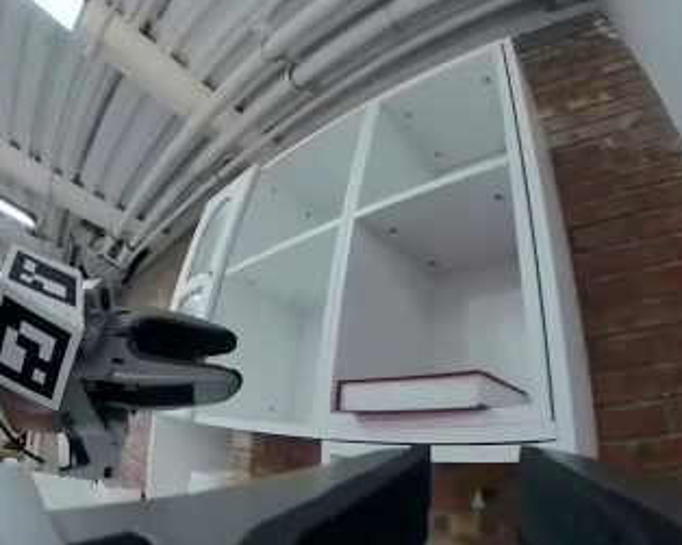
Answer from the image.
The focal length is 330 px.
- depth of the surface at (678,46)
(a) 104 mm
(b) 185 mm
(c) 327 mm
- c
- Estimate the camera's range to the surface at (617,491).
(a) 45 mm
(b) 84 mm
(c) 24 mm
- a
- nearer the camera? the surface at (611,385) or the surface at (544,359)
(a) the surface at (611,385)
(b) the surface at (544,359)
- b
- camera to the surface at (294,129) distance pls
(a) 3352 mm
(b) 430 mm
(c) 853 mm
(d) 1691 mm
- d
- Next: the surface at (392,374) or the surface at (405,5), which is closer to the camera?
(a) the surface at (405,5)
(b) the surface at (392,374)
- b
